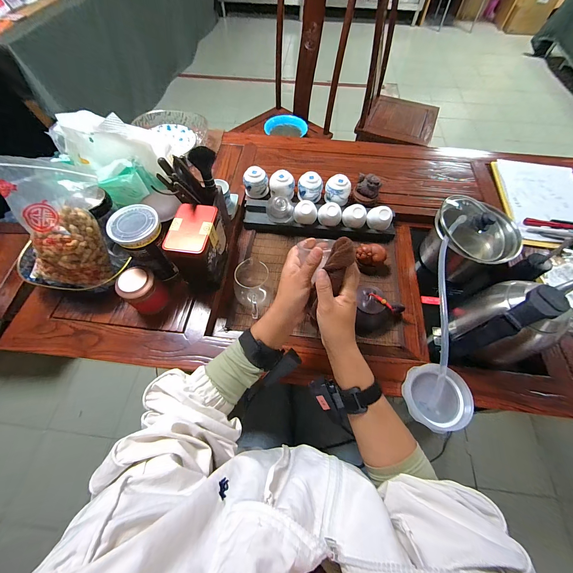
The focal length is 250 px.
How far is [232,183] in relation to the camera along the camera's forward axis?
0.739 metres

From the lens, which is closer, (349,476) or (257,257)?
(349,476)

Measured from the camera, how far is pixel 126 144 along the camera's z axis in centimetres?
53.1

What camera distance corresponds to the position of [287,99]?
4.876ft

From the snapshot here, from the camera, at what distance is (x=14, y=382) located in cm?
124.9

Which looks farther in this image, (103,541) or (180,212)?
(180,212)

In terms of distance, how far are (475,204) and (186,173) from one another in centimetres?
64.5

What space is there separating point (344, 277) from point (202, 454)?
28.8cm

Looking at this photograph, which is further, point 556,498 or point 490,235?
point 556,498

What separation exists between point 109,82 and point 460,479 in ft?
10.404

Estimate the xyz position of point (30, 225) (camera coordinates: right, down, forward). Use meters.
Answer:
(-0.449, -0.106, 0.442)

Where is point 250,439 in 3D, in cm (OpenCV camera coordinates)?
(-9.5, 41.1, 67.7)

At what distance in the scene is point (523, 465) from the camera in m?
1.105

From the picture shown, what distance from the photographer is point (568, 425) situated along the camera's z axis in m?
1.180

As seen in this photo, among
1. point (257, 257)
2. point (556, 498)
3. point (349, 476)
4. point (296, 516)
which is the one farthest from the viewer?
point (556, 498)

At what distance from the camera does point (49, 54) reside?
4.824ft

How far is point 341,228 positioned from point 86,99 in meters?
2.170

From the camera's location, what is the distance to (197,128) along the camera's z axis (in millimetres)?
824

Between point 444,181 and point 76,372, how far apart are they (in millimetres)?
1676

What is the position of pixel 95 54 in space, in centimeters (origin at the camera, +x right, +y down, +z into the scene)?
(-130.3, -158.4, 172.4)

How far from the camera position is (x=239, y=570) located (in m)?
0.165

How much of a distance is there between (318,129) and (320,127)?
15 millimetres

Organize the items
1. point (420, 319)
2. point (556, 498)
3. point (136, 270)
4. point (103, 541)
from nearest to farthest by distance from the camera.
point (103, 541), point (136, 270), point (420, 319), point (556, 498)
